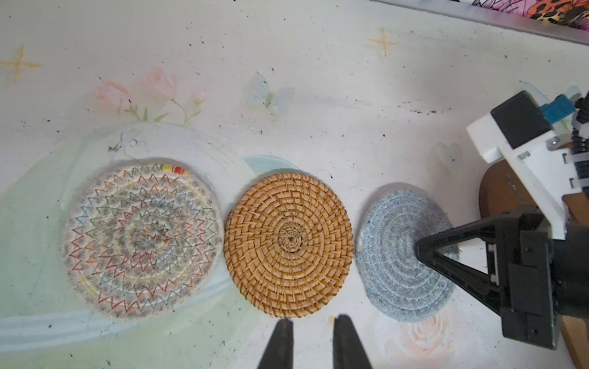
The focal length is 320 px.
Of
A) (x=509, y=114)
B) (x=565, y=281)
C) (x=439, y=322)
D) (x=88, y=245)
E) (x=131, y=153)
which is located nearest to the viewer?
(x=565, y=281)

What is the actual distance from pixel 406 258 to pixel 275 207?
0.12 m

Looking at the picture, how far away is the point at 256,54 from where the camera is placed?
0.982 feet

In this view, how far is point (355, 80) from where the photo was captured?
31.8 cm

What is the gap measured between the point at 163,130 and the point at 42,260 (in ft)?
0.38

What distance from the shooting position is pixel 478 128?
224mm

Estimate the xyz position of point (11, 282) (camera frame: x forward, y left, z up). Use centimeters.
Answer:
(22.6, 18.4, -5.9)

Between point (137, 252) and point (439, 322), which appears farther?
point (439, 322)

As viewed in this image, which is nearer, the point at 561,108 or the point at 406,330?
the point at 561,108

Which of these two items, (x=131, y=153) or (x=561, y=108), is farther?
(x=131, y=153)

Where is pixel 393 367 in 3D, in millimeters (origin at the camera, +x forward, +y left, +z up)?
(268, -82, -139)

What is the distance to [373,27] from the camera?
337 millimetres

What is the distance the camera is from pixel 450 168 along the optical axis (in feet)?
1.05

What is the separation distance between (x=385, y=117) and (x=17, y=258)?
0.31 m

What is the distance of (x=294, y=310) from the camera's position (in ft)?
0.84

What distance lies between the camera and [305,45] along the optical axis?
12.33 inches

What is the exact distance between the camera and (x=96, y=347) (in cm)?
22.9

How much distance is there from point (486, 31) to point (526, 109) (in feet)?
0.78

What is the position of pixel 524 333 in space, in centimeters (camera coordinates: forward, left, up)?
(19.1, -14.1, -8.4)

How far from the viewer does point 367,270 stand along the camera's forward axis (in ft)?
0.89

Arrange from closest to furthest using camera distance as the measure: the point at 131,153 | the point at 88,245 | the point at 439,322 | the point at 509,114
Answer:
the point at 509,114 < the point at 88,245 < the point at 131,153 < the point at 439,322

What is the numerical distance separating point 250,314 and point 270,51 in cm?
22.0

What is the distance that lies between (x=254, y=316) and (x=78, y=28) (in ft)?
0.86
